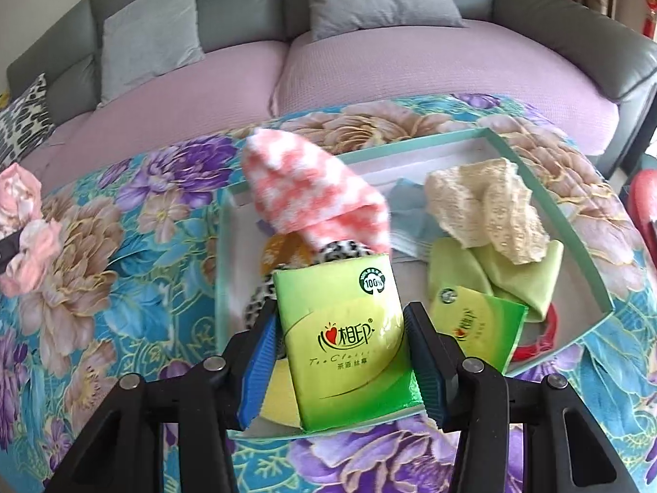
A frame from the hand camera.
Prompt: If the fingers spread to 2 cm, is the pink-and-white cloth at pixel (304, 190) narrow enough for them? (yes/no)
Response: no

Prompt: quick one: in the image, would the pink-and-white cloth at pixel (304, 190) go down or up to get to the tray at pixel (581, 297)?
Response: down

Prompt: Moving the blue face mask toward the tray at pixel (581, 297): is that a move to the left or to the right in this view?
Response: right

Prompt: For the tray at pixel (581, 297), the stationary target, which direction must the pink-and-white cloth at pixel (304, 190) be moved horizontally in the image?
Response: right

